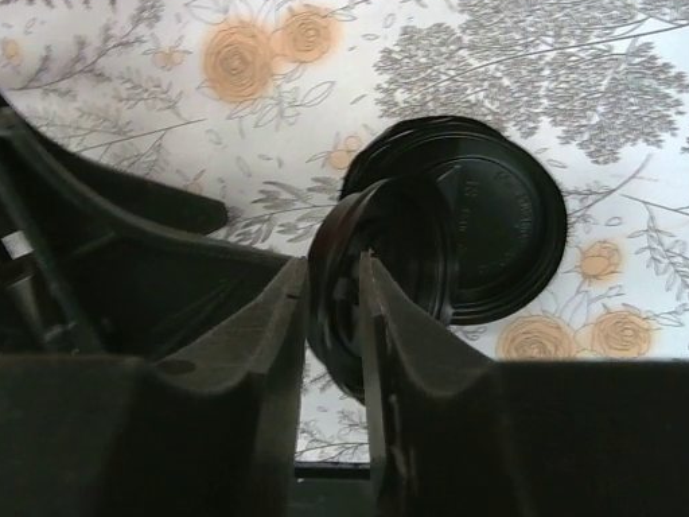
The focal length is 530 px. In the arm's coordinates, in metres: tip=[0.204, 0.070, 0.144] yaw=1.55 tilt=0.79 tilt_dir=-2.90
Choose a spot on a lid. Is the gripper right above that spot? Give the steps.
Lid: pixel (506, 205)
Spot straight below the gripper: (358, 246)
Offset right in the image ≈ 0.051 m
Offset up in the image ≈ 0.008 m
Image right, in the arm's axes = (cos(yaw), sin(yaw)) = (cos(1.55), sin(1.55)) = (0.021, 1.000)
Image up, in the arm's axes = (-sin(yaw), cos(yaw)) = (-1.000, 0.021)
Move = offset right * image right + offset up * image up = 0.051 * (0.021, 1.000) + 0.008 * (-1.000, 0.021) = (-0.007, 0.051) m
Goal = tip + move = (0.204, 0.070) + (-0.007, 0.051) = (0.197, 0.121) m
Length of the move = sqrt((-0.007)^2 + 0.051^2) = 0.051 m
Lined up (within 0.02 m)? 0.051 >= 0.02, so no
